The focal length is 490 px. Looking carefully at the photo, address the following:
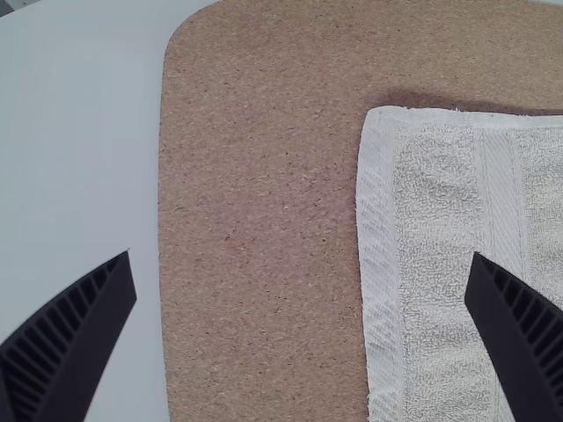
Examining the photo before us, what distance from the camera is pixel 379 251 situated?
23.1 centimetres

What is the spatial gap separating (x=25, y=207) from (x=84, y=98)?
75 mm

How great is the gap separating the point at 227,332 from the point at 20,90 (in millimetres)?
210

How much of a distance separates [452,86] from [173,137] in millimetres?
151

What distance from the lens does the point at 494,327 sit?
0.368ft

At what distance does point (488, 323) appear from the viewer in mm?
117

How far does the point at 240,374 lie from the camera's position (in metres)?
0.225

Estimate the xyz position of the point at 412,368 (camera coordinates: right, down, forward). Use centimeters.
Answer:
(5.3, 7.3, 22.2)

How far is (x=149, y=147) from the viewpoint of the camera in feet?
0.811

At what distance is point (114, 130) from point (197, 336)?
0.400 ft

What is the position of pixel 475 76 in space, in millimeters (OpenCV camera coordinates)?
(95, -79, 243)

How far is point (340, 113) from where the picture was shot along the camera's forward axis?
242 millimetres

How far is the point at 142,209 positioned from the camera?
242 millimetres

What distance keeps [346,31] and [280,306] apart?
0.151 meters

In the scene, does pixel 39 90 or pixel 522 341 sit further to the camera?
pixel 39 90

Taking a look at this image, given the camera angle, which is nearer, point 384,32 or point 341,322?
point 341,322

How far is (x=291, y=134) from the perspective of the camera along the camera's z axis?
0.242 m

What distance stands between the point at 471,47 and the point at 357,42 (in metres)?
0.066

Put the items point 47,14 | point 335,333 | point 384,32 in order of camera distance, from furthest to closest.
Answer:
point 47,14 > point 384,32 > point 335,333

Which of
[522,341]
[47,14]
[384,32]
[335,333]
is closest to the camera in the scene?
[522,341]

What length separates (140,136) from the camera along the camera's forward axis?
24.8cm

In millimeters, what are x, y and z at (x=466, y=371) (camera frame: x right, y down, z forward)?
(82, 76, 220)
